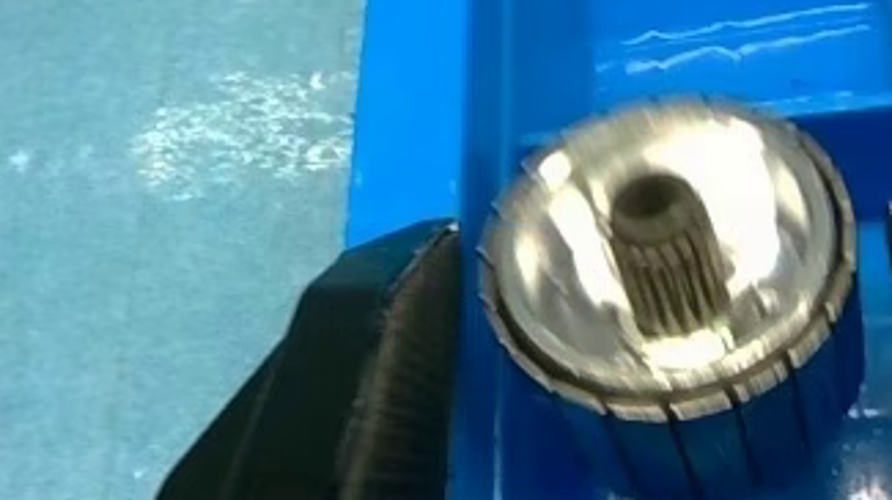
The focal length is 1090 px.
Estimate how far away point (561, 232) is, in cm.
10.9
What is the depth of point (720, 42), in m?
0.166
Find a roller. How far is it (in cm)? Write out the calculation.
Position in the image: (673, 292)
Edge pixels: (659, 102), (685, 497)
Size in pixels = sqrt((685 - 659)^2 + (497 - 102)^2) = 396 px
Physical size: about 4.0 cm
Depth = focal length * physical size / size in pixels = 1090 * 4.0 / 396 = 11.0 cm
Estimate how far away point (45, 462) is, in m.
0.182
